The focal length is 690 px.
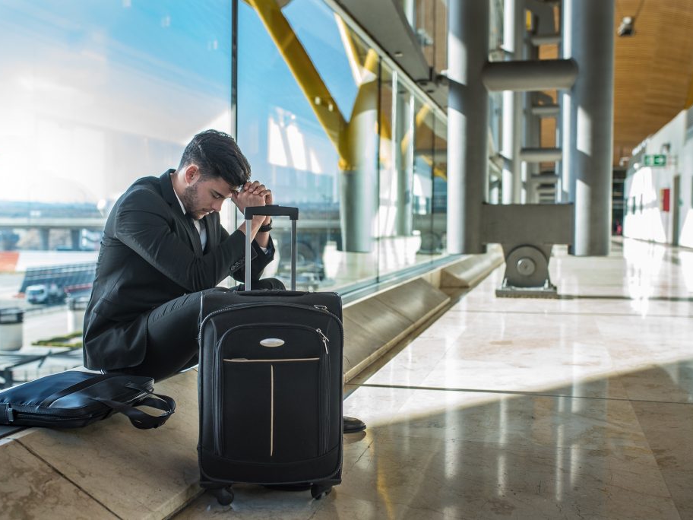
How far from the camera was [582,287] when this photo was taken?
1049 centimetres

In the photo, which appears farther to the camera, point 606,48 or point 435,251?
point 435,251

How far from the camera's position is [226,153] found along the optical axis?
2727mm

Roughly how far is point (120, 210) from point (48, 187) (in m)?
3.28

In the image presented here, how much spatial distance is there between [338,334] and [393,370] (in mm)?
2331

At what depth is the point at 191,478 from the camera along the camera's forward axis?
2.44m

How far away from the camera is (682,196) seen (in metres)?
30.7

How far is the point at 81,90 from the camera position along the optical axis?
6918 mm

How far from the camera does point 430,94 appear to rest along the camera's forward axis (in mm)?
11716

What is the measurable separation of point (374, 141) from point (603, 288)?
4545 mm

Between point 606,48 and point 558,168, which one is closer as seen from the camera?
point 606,48

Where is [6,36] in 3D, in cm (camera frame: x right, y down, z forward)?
(-239, -157, 487)

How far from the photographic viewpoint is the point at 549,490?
2454 millimetres

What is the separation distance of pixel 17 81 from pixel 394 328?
378cm

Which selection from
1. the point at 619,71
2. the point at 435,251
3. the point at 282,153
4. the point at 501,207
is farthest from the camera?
the point at 619,71

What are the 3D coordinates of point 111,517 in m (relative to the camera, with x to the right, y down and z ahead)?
(-0.69, 0.76, 2.05)

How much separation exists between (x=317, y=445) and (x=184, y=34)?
12.3 ft

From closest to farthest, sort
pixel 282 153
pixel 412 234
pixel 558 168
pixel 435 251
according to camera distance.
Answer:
1. pixel 282 153
2. pixel 412 234
3. pixel 435 251
4. pixel 558 168

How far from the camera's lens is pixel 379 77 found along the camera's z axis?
8425 mm

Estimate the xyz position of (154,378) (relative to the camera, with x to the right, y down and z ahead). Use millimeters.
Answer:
(-792, 488, 2858)

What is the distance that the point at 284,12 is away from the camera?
5.44 m

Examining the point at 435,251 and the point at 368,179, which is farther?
the point at 435,251

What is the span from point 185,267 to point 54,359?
9840 mm
